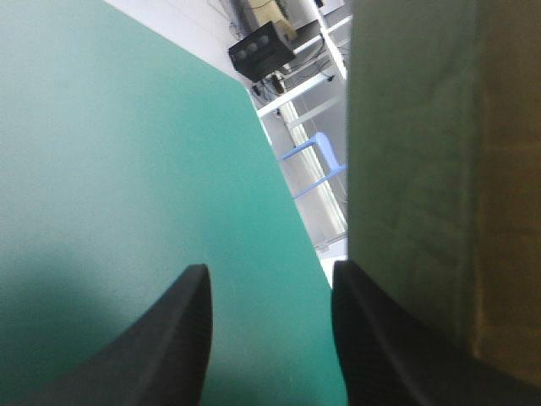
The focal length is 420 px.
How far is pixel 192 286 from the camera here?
101 mm

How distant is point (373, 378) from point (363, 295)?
0.02 metres

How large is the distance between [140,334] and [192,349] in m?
0.02

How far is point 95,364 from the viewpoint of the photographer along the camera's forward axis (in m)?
0.07

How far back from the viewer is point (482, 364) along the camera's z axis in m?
0.07

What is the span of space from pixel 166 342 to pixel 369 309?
1.63 inches

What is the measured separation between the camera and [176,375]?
0.08 meters

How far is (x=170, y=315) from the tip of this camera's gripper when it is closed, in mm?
39

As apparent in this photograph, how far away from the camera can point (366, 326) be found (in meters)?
0.09

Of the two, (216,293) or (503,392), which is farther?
(216,293)

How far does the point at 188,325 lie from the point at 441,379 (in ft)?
0.17

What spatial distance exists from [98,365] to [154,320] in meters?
0.02

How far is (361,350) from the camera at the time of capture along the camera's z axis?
9.0 cm

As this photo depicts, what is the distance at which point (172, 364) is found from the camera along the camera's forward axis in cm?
7.8

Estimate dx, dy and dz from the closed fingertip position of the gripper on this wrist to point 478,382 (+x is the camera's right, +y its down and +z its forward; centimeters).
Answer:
(2.9, -0.2, -5.8)

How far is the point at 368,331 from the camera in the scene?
3.31 inches

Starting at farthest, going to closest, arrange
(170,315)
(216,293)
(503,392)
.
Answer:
(216,293), (170,315), (503,392)

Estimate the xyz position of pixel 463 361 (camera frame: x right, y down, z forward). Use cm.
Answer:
(3.2, 2.9, 6.9)

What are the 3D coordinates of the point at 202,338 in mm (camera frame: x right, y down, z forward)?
(-16, 39, 105)

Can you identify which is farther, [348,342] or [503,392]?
[348,342]

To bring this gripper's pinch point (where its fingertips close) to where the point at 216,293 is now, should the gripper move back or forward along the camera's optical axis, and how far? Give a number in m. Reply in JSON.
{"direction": "forward", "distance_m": 0.323}

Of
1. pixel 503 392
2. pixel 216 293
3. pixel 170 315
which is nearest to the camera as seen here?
pixel 503 392

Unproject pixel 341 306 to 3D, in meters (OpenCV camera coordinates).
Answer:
(0.019, 0.031, 0.104)

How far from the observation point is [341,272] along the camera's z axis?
0.11m

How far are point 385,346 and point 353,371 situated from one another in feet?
0.09
